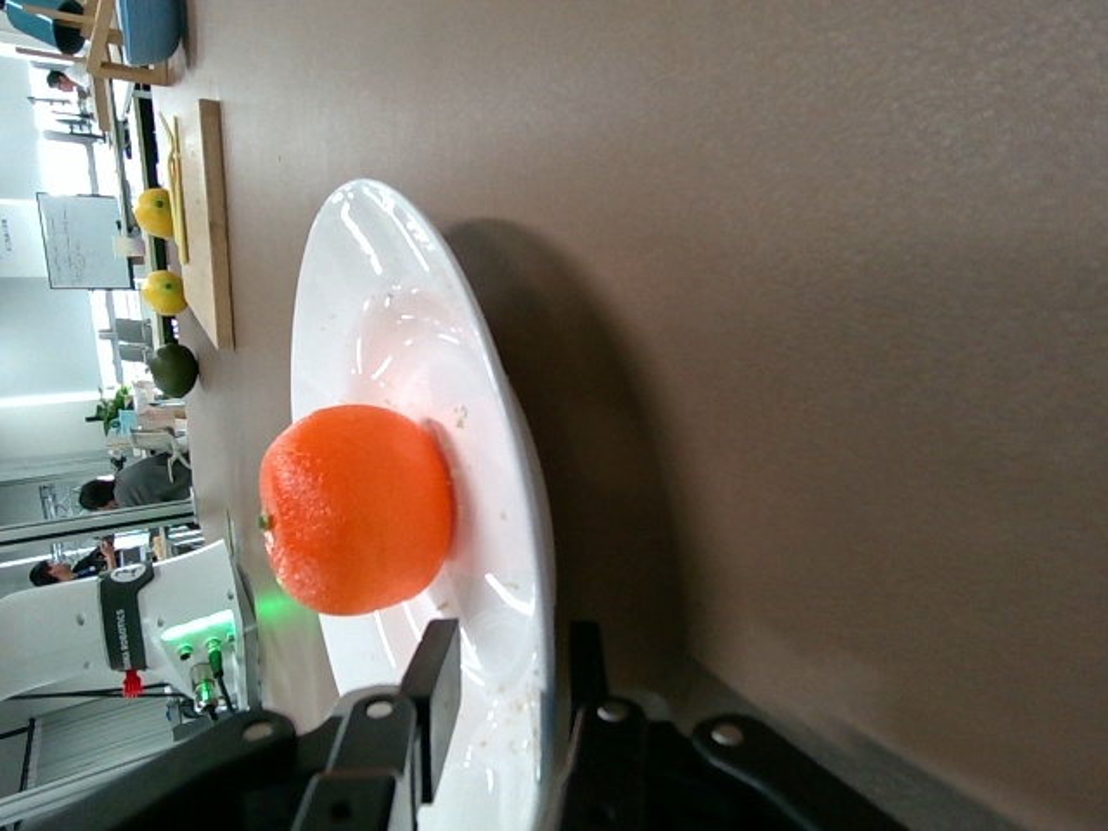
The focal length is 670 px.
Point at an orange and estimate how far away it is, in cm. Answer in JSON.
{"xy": [355, 476], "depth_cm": 21.3}
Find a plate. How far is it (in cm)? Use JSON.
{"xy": [390, 333], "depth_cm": 25.3}
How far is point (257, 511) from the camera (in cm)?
67.4
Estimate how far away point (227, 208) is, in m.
0.628
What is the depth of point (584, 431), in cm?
17.4
